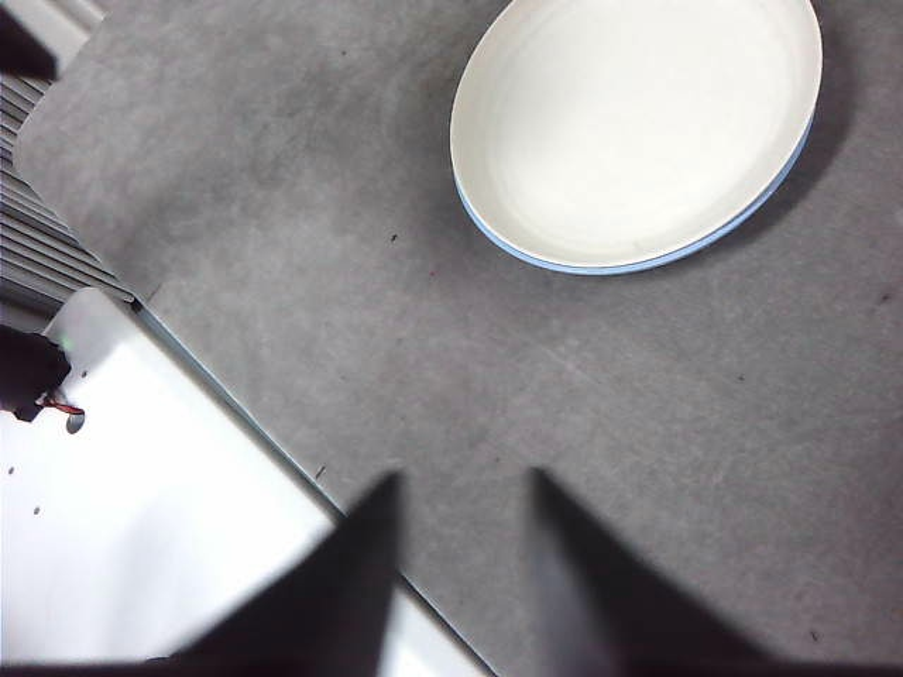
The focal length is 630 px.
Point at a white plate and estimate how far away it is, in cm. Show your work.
Position in the image: (625, 127)
Edge pixels: (452, 136), (804, 136)
Size in the image = 804 − 452 = 352 px
Real size ≈ 19.6 cm
Depth = focal length × real size / size in the image = 630 × 19.6 / 352 = 35.1 cm
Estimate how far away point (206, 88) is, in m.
0.55
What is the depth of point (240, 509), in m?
0.40
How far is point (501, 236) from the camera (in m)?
0.36
